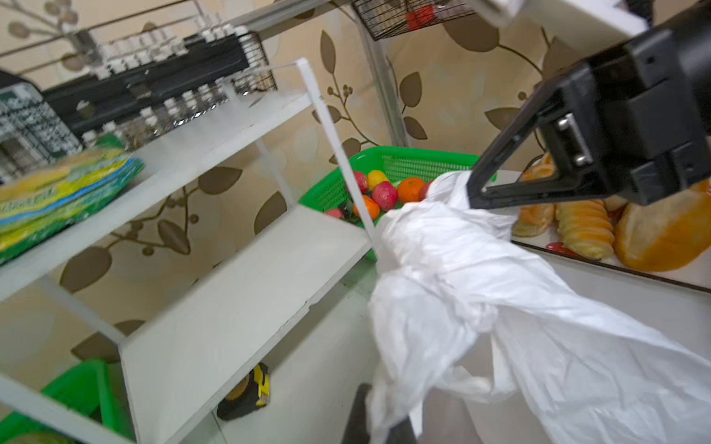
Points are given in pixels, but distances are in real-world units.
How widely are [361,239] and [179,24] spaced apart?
47.4 centimetres

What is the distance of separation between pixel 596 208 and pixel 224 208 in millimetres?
655

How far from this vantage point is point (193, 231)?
2.042ft

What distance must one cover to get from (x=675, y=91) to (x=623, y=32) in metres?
0.037

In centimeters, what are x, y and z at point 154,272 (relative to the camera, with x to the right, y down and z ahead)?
(-36.0, 8.5, 59.3)

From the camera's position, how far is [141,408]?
12.56 inches

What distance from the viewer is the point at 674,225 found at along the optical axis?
351 mm

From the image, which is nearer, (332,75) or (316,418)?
(316,418)

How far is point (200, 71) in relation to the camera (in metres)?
0.429

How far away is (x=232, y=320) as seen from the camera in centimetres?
36.5

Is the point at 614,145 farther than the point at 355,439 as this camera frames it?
Yes

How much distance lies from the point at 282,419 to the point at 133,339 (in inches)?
8.40

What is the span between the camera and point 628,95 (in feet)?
0.412

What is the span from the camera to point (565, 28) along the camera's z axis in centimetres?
15.7

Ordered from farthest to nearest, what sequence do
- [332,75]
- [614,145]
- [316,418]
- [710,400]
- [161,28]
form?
[332,75], [161,28], [316,418], [614,145], [710,400]

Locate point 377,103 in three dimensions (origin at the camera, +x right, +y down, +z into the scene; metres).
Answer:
(0.065, -0.306, 0.857)

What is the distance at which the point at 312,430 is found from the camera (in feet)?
1.319

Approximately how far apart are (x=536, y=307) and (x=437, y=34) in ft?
2.310

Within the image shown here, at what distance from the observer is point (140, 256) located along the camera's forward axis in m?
0.575

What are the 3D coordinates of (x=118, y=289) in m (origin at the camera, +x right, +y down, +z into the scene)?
(-0.400, 0.108, 0.564)

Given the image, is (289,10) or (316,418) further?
(289,10)

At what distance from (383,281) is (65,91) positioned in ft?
1.427

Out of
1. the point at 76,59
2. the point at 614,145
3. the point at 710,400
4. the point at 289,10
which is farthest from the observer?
the point at 289,10
